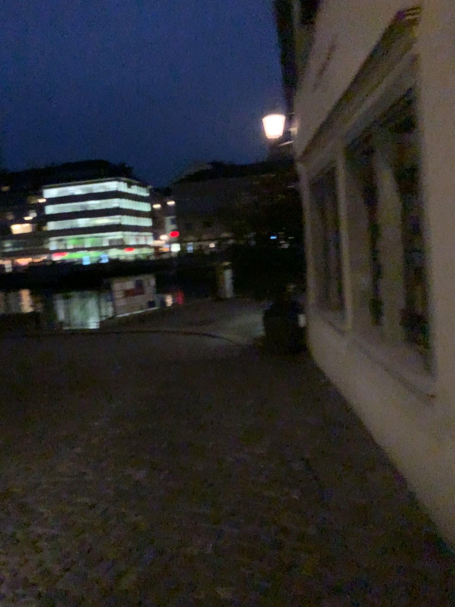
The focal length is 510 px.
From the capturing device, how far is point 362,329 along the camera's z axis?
448 centimetres

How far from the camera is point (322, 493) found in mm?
2891

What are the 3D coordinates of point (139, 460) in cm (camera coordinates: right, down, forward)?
(-60, 113, 352)

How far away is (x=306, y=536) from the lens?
2.45 meters

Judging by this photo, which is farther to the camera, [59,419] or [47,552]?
[59,419]

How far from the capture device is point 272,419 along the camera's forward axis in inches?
167

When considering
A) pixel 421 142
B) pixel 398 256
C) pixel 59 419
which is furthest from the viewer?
pixel 59 419

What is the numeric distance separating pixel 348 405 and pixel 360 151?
2.19m

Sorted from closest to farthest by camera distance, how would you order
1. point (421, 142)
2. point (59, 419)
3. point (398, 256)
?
point (421, 142) < point (398, 256) < point (59, 419)

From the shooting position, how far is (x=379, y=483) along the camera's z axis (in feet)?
9.71

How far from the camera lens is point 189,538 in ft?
8.16

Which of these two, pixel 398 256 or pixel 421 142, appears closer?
pixel 421 142

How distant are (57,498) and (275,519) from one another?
4.34ft

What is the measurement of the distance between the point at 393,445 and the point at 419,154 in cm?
181

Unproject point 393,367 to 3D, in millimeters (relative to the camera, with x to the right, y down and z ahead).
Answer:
(1014, 429, 3080)

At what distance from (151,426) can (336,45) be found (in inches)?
137

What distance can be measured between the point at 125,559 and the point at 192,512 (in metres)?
0.49

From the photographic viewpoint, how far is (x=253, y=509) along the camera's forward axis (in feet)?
8.98

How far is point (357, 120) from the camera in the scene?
3.53 meters

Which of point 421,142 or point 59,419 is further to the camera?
point 59,419

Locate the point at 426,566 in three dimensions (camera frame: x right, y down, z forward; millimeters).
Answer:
(847, 1142, 2146)

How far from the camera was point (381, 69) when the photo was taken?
2879 millimetres

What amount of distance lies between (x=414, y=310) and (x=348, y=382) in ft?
5.85
